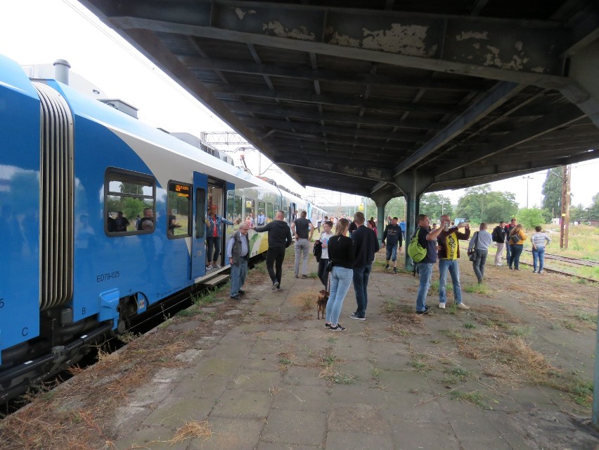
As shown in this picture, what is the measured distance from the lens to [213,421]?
3.20 metres

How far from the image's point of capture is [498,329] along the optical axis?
6117 mm

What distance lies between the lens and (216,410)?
3383 mm

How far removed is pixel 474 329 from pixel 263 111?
240 inches

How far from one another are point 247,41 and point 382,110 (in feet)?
12.5

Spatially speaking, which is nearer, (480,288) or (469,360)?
(469,360)

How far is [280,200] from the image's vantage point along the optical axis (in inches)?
707

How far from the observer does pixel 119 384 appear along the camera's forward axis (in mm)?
3768

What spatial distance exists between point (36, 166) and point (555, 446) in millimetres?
5271

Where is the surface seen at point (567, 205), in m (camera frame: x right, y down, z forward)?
(17.18, -1.26, 22.62)

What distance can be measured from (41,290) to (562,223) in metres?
30.3

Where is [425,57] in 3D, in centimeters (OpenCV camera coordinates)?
(135, -179, 378)

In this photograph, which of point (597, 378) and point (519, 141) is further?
point (519, 141)

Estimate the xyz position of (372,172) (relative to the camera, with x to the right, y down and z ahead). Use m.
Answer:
(2.90, -2.08, 13.91)

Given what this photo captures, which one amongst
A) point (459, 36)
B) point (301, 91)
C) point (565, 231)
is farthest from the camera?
point (565, 231)

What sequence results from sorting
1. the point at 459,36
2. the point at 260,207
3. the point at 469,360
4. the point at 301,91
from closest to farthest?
the point at 459,36 → the point at 469,360 → the point at 301,91 → the point at 260,207

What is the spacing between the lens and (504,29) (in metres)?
3.71

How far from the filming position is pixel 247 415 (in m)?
3.31

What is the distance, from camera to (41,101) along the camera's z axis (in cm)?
357

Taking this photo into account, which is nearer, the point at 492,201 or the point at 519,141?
the point at 519,141

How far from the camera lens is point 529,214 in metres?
37.8

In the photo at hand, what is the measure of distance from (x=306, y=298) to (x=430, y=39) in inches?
219

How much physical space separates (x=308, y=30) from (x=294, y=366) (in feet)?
12.9
